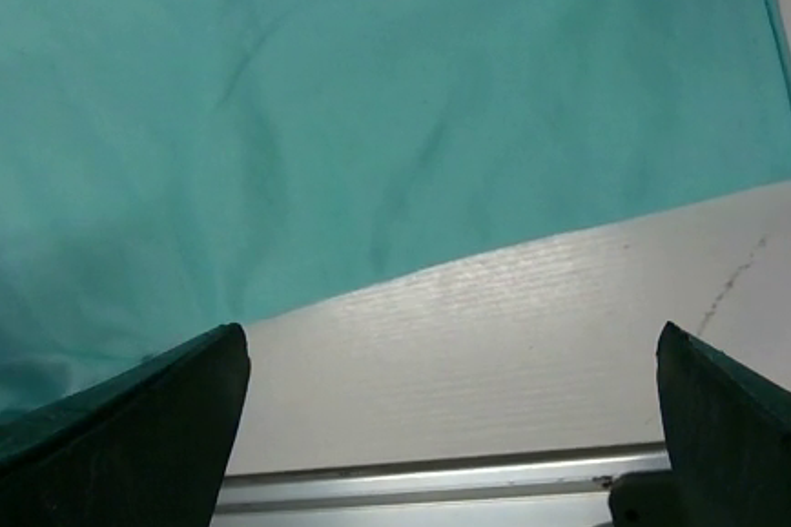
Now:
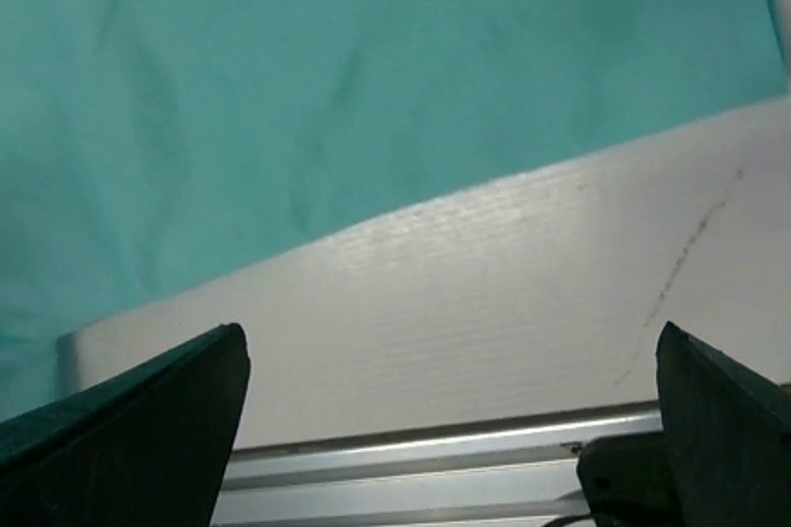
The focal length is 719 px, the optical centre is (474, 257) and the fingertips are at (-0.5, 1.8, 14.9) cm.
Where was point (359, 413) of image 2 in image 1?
[410, 440]
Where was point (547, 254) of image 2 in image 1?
[594, 303]
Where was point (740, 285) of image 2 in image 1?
[762, 338]
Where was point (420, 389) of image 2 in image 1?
[467, 420]
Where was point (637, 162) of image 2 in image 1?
[676, 228]
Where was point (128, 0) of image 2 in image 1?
[250, 69]
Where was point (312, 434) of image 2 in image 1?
[363, 459]
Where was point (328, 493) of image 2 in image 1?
[371, 516]
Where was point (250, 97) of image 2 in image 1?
[347, 155]
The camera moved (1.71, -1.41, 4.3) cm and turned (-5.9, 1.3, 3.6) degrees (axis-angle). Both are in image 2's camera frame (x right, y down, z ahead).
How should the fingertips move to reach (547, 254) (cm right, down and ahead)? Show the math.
In image 1: (594, 303)
Lens distortion: small
With the camera's turn undone = (594, 303) rotated by (5.9, -1.3, -3.6) degrees = (578, 222)
Disparity in y = 222 - 254 = -32 px
Pixels from centre = 222 - 257 = -35 px
Depth = (focal length · move down - pixels from centre · move ahead) / disparity = (719 · (-1.41) - (-35) · 4.3) / (-32) = (-1013.79 - (-150.5)) / (-32) = -863.29 / (-32) = 27.0 cm
Right of the camera = (x - centre x) · depth / focal length = (547 - 474) · 27.0 / 719 = 2.7 cm
Down from the camera = (y - centre y) · depth / focal length = (254 - 257) · 27.0 / 719 = -0.1 cm
Offset = (right, down, depth) - fingertips = (2.7, -0.1, 27.0) - (-0.5, 1.8, 14.9) = (3.2, -1.9, 12.1) cm
Between the fingers? no
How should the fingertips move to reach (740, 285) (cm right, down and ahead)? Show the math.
In image 1: (762, 338)
Lens distortion: small
With the camera's turn undone = (762, 338) rotated by (5.9, -1.3, -3.6) degrees = (744, 246)
Disparity in y = 246 - 285 = -39 px
Pixels from centre = 246 - 257 = -11 px
Depth = (focal length · move down - pixels from centre · move ahead) / disparity = (719 · (-1.41) - (-11) · 4.3) / (-39) = (-1013.79 - (-47.3)) / (-39) = -966.49 / (-39) = 24.8 cm
Right of the camera = (x - centre x) · depth / focal length = (740 - 474) · 24.8 / 719 = 9.2 cm
Down from the camera = (y - centre y) · depth / focal length = (285 - 257) · 24.8 / 719 = 1.0 cm
Offset = (right, down, depth) - fingertips = (9.2, 1.0, 24.8) - (-0.5, 1.8, 14.9) = (9.7, -0.8, 9.9) cm
Between the fingers? no
